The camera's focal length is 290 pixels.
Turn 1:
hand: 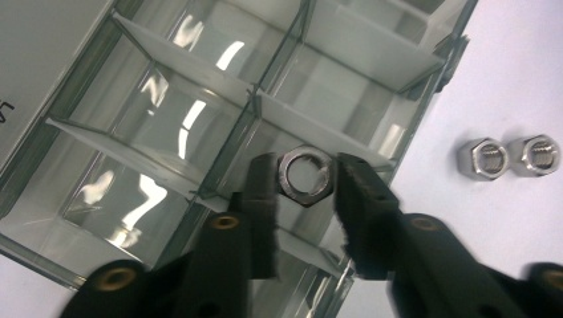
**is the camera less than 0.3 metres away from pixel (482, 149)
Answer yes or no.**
Yes.

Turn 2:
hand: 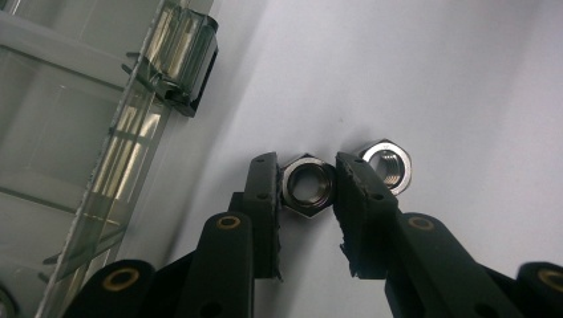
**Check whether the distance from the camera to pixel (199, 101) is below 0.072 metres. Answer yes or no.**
No.

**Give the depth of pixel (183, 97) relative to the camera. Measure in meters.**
0.081

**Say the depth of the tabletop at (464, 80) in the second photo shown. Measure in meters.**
0.127

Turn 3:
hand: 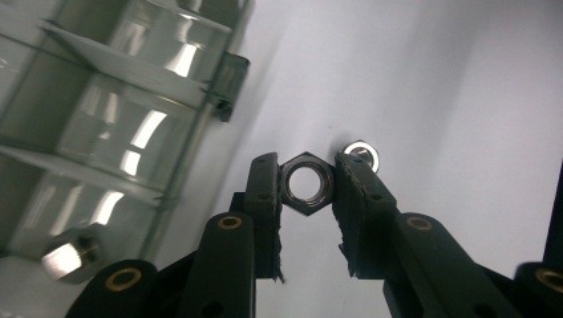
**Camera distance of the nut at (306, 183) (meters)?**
0.159

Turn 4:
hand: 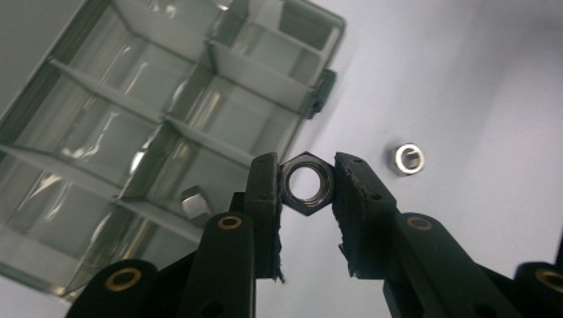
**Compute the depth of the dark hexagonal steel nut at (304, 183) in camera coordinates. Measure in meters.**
0.195

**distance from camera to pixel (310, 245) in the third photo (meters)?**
0.156

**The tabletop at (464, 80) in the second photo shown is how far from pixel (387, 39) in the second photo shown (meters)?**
0.040

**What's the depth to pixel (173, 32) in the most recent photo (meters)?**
0.167

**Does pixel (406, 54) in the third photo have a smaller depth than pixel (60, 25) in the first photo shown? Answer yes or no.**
No.

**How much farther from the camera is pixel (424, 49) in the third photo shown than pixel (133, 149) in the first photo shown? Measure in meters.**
0.031

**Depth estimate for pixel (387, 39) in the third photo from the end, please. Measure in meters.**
0.121

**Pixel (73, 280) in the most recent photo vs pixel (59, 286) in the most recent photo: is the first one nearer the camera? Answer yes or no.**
Yes.

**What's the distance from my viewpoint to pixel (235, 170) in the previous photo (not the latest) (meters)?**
0.154

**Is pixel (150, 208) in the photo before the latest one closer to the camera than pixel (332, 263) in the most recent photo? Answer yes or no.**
Yes.

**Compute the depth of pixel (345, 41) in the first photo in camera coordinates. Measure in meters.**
0.139

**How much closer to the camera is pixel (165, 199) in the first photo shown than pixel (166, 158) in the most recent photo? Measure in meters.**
0.033

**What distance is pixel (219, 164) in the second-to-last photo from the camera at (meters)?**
0.153

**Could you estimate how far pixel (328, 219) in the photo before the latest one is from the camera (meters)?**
0.159

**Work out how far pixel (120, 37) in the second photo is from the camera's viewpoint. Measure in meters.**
0.105

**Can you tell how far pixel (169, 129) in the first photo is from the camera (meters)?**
0.151

